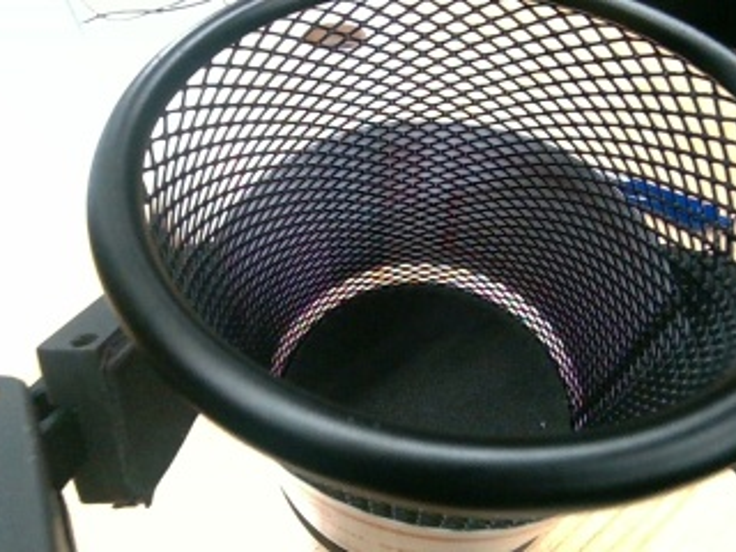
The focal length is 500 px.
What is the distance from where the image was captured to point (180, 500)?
0.559ft

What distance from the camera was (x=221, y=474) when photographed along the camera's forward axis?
175 millimetres

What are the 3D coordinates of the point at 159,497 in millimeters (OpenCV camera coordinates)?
(-69, 74, 171)

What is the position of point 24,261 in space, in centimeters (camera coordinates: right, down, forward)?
(-15.9, -0.7, 24.2)

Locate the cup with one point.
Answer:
(468, 231)

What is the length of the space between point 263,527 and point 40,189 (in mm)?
220

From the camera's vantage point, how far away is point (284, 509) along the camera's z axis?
0.167m

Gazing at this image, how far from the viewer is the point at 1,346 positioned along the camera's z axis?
0.694 feet

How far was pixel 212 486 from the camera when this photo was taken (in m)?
0.173

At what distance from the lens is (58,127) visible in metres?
0.313

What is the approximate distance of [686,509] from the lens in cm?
16.0

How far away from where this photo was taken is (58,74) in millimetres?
355
